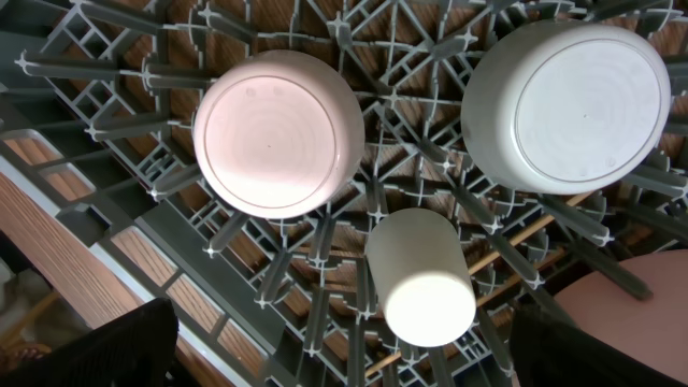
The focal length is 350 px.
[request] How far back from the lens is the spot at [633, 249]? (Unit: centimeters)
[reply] 30.7 cm.
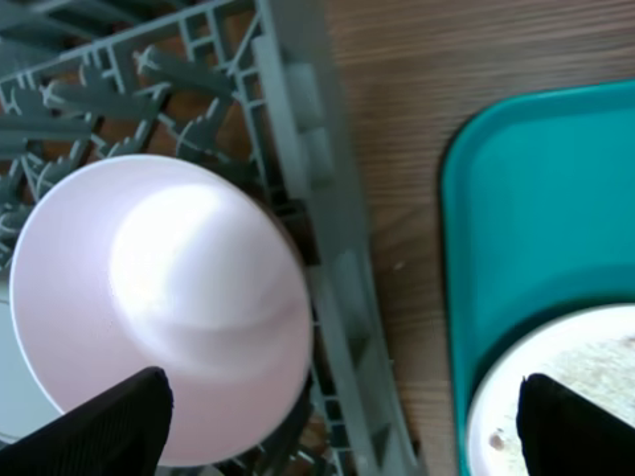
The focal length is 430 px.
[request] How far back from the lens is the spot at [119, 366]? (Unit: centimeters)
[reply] 21.1 cm.
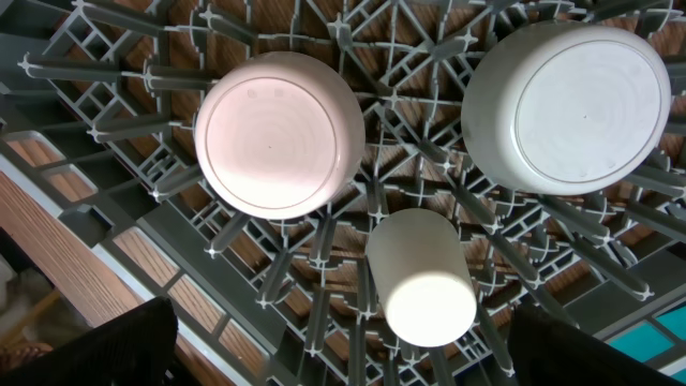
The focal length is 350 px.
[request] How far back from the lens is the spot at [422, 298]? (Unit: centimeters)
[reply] 21.3 cm.
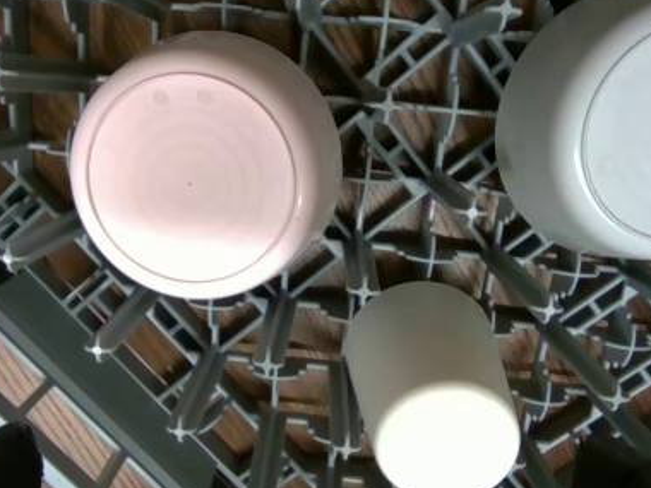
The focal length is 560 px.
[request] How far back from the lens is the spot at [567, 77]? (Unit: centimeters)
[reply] 20.9 cm.
